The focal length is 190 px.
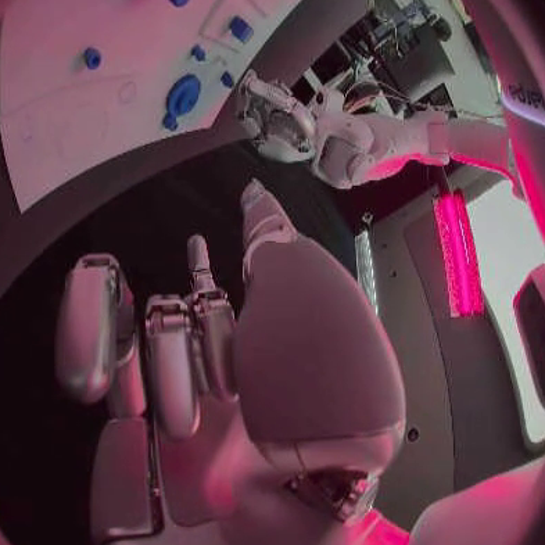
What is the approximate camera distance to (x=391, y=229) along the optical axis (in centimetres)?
233.5

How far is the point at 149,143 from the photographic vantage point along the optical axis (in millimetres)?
244

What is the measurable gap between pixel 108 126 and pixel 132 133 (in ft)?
0.161

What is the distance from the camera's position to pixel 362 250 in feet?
8.316

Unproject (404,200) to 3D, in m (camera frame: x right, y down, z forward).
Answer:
(1.989, -0.855, 2.369)

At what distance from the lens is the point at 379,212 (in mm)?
2584

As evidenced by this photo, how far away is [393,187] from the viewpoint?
235.5 cm

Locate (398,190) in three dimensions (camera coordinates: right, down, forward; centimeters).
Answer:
(187.7, -95.3, 234.1)

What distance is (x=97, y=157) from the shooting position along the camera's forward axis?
153mm

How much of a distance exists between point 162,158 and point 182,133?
5.8 centimetres

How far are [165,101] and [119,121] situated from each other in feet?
0.248

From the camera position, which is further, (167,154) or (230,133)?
(230,133)

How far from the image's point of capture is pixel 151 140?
0.236 m

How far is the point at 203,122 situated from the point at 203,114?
0.028m

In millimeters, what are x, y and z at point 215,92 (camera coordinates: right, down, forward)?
(-98, -273, 277)

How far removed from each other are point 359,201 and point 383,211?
0.396 metres

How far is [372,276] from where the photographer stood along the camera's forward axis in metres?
2.121

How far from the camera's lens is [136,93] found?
143 mm

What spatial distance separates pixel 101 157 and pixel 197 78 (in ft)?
0.537
